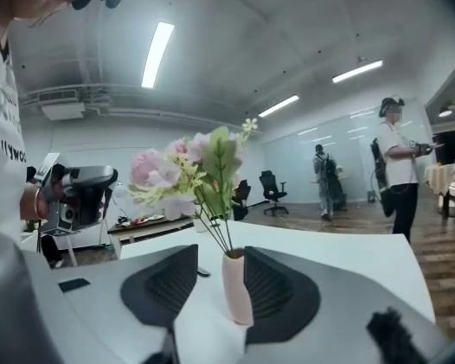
Query: Of the two, point (302, 199) and point (238, 71), which one is farther back? Answer in a sentence.
Result: The more distant is point (302, 199).
Query: For my depth test, please say which of point (315, 208) and point (326, 204) is the farther object. Answer in a sentence.
Result: My answer is point (315, 208).
Query: What's the camera depth reading for point (282, 90)? Round it. Tell me briefly.
Result: 3.4 m.
Query: Distance to point (302, 168) exceeds distance to point (331, 143) by how much? Round it. Tell me briefly.
Result: Close to 0.8 m.
Query: Point (302, 168) and point (282, 90): distance? Round it. Tell me briefly.
Result: Approximately 2.5 m.
Query: How far is point (331, 143) located from point (302, 199)? Round it. Tell me briefly.
Result: roughly 1.9 m
